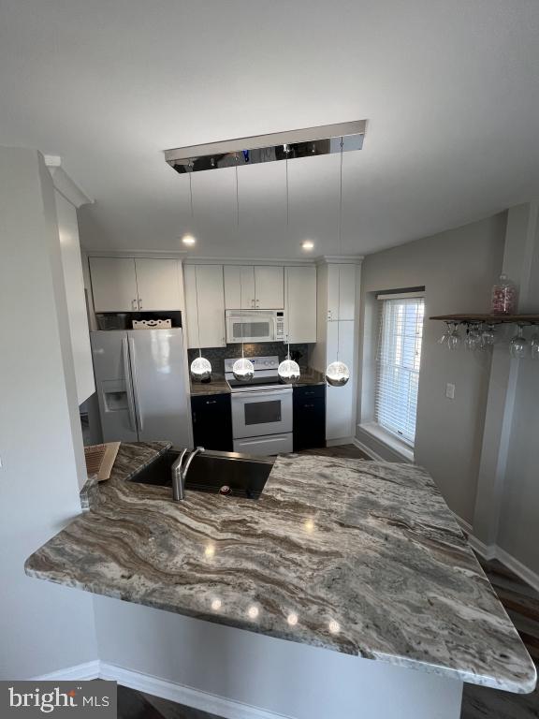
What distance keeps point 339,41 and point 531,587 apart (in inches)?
117

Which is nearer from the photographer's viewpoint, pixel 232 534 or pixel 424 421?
pixel 232 534

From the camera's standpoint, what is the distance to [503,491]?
209 cm

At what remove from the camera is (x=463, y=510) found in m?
2.38

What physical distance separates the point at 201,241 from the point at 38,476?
2117 millimetres

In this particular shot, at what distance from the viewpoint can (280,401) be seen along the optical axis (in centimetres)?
352

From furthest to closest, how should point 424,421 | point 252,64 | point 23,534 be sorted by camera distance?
point 424,421 > point 23,534 > point 252,64

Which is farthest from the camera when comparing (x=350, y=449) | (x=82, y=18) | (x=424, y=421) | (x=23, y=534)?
(x=350, y=449)

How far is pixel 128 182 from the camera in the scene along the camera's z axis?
4.71 feet

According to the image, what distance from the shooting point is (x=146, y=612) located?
135 centimetres

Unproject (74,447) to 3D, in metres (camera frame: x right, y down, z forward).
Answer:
(-0.82, 0.37, 1.25)

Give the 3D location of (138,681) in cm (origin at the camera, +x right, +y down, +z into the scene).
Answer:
(-63, 155, 143)

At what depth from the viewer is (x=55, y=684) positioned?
4.51 ft

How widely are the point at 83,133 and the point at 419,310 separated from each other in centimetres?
282

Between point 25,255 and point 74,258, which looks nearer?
point 25,255

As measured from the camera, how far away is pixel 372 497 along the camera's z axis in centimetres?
144

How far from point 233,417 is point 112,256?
2.11 meters

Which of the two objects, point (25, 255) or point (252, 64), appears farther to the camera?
point (25, 255)

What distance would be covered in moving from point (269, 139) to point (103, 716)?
2398 millimetres

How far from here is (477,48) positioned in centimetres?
73

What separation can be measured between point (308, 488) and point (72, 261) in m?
1.64

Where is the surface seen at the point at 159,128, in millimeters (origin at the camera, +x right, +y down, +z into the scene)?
(-383, -803, 1033)

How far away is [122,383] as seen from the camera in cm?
293
